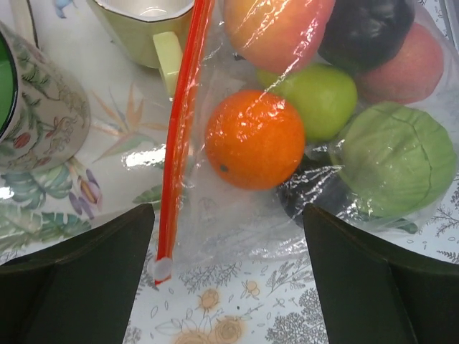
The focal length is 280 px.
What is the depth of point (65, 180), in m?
0.258
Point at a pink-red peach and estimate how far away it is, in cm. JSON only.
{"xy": [407, 79], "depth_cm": 22.8}
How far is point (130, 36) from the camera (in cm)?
18.2
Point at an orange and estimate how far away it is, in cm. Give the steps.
Location: (255, 137)
Edges: (205, 140), (305, 140)
Apparent size = 305 - 205 = 100 px
Physical size: about 6.9 cm
Depth = focal length * physical size / apparent size = 280 * 6.9 / 100 = 19.3 cm
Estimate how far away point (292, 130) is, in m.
0.188
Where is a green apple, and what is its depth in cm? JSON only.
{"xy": [320, 91], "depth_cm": 21.2}
